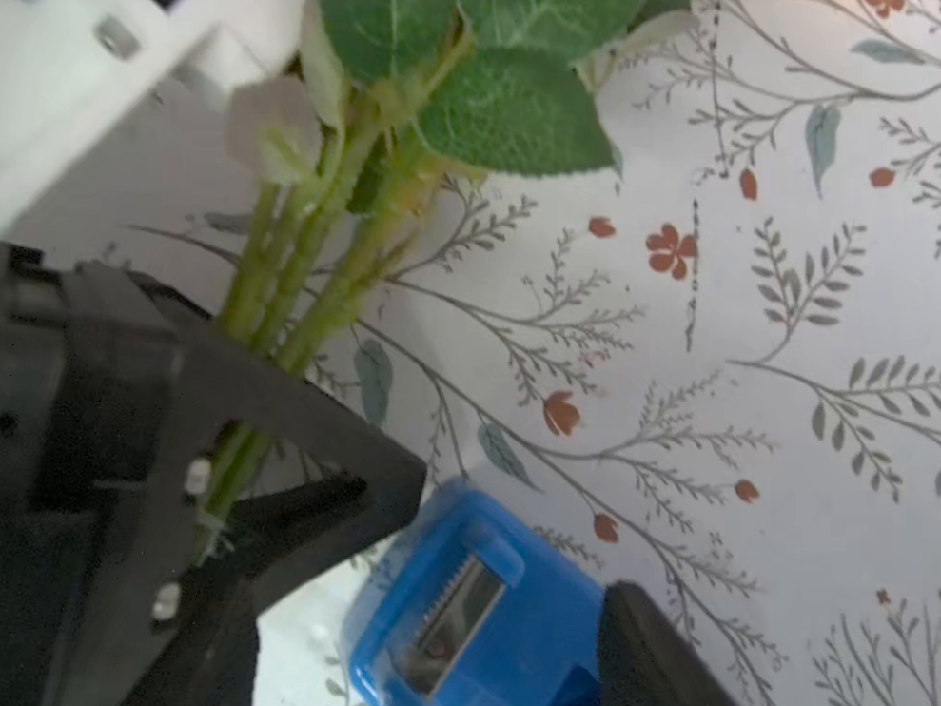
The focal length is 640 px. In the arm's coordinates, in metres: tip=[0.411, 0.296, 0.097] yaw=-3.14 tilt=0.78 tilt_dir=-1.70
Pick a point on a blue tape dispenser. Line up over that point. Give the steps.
Blue tape dispenser: at (482, 637)
Where the gripper would land: (396, 562)
Gap right in the image ≈ 0.018 m
Gap up in the image ≈ -0.012 m
Image right, in the arm's axes = (cos(yaw), sin(yaw)) = (cos(-3.14), sin(-3.14)) = (-1.000, -0.002)
Image up, in the arm's axes = (-sin(yaw), cos(yaw)) = (0.002, -1.000)
Move = gap right × image right + gap up × image up = 0.018 × (-1.000, -0.002) + (-0.012) × (0.002, -1.000) = (-0.018, 0.012) m
Goal = tip + move = (0.411, 0.296) + (-0.018, 0.012) = (0.393, 0.308) m
Distance to move = √((-0.018)² + 0.012²) = 0.022 m
Lined up before moving (within 0.02 m)? 0.022 ≥ 0.02, so no
